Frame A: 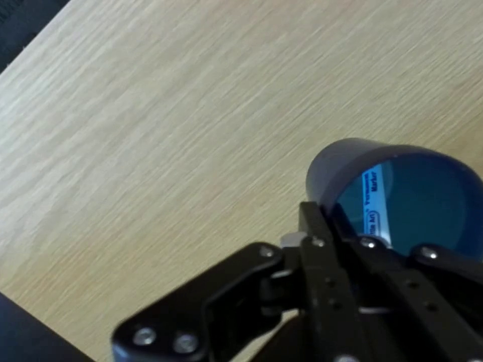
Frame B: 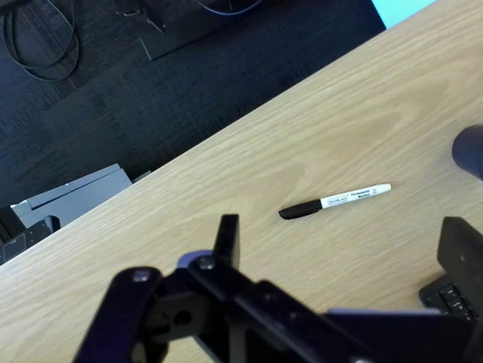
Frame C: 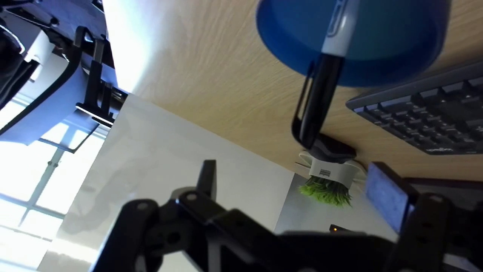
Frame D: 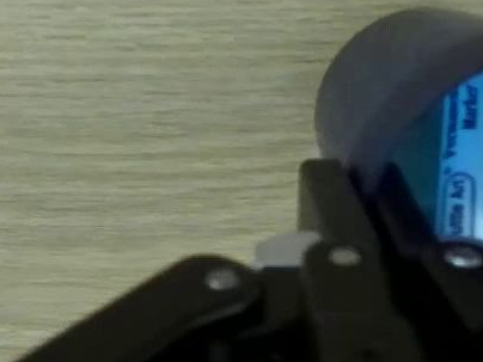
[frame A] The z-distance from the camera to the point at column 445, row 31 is 28 centimetres.
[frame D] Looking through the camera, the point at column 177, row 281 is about 12 centimetres away.
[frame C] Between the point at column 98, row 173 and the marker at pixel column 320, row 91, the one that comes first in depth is the marker at pixel column 320, row 91.
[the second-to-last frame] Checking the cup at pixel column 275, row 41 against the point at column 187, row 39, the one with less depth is the cup at pixel column 275, row 41.
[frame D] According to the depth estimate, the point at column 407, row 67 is 17 centimetres from the camera.
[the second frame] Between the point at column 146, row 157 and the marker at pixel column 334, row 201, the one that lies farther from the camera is the point at column 146, row 157.
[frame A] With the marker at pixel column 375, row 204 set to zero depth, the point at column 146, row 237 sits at 16 centimetres.
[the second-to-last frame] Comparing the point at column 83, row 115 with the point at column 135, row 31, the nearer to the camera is the point at column 135, row 31.
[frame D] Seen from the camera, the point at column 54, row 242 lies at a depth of 29 centimetres.
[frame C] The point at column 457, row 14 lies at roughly 18 centimetres from the camera.
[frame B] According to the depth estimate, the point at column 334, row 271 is 48 centimetres from the camera.
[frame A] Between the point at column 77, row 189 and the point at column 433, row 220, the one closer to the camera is the point at column 433, row 220.
